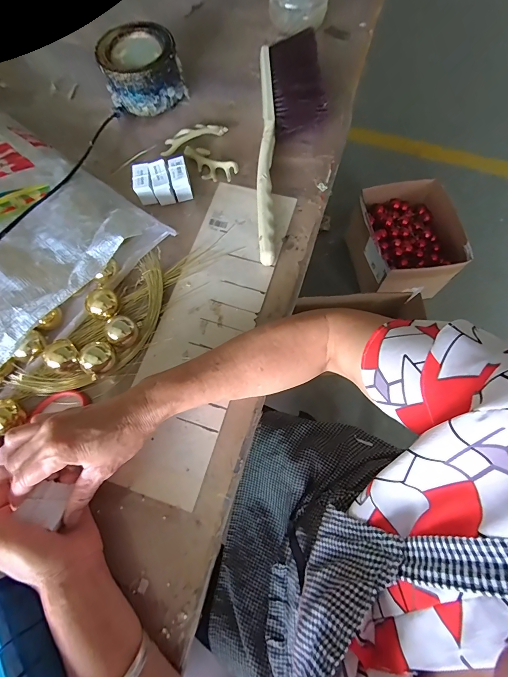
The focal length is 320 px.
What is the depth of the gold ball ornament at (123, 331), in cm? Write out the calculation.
Edges: (104, 330), (138, 330)
Physical size ≈ 3.8 cm
Size in pixels = 138 − 104 = 34 px
Depth = focal length × physical size / size in pixels = 320 × 3.8 / 34 = 35.8 cm
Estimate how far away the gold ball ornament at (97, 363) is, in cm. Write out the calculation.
Edges: (81, 368), (112, 348)
Physical size ≈ 4.2 cm
Size in pixels = √((112 − 81)² + (368 − 348)²) = 37 px
Depth = focal length × physical size / size in pixels = 320 × 4.2 / 37 = 36.3 cm
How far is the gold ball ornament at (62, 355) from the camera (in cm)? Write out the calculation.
Edges: (41, 355), (78, 355)
Physical size ≈ 4.1 cm
Size in pixels = 78 − 41 = 37 px
Depth = focal length × physical size / size in pixels = 320 × 4.1 / 37 = 35.5 cm
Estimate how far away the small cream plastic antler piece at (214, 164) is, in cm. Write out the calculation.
Edges: (183, 150), (236, 174)
Physical size ≈ 8.2 cm
Size in pixels = √((236 − 183)² + (174 − 150)²) = 58 px
Depth = focal length × physical size / size in pixels = 320 × 8.2 / 58 = 45.2 cm
